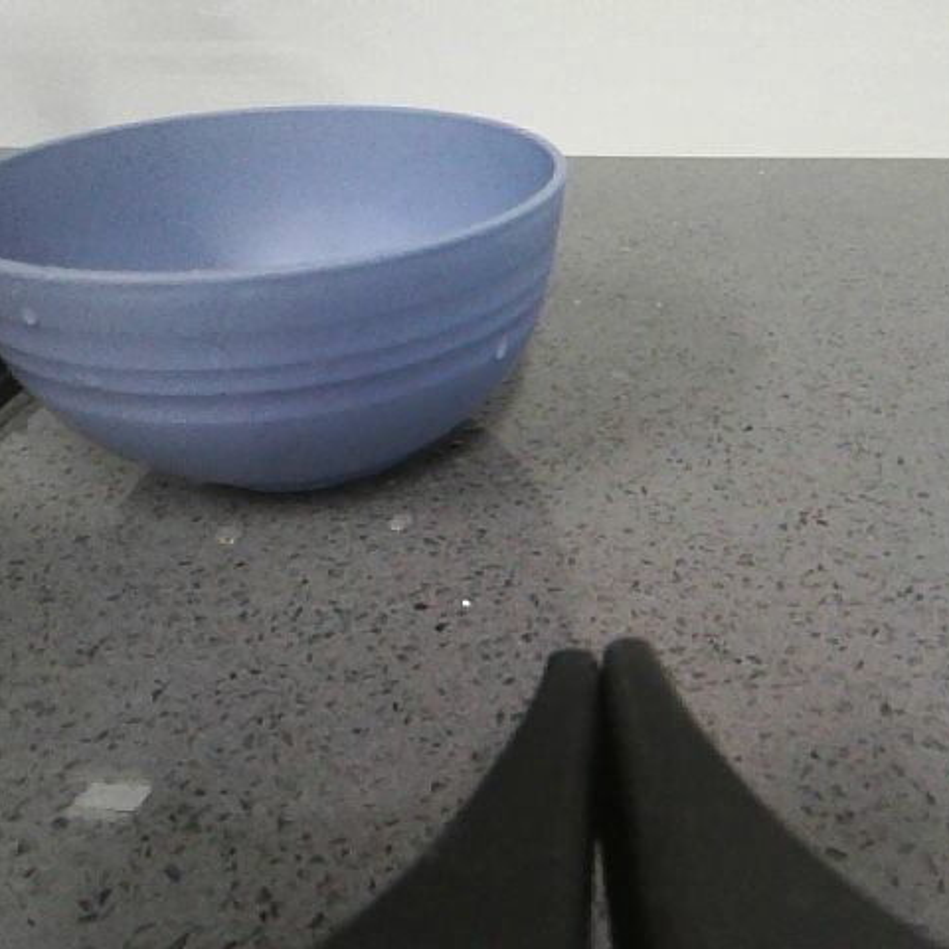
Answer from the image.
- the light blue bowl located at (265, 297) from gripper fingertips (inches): 4.4
